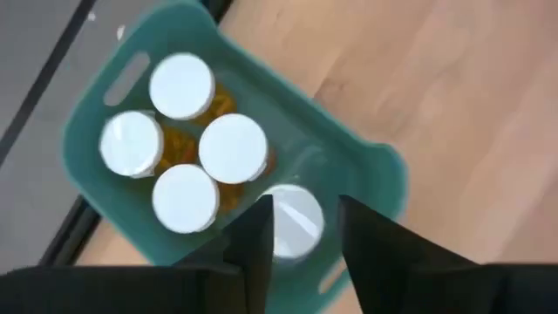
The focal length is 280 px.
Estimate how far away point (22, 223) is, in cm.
28.8
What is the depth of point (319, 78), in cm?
24.2
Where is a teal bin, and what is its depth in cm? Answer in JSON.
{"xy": [332, 162], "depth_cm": 23.6}
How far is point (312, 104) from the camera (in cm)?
19.1
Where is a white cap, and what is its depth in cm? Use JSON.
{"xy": [183, 79], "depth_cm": 18.6}
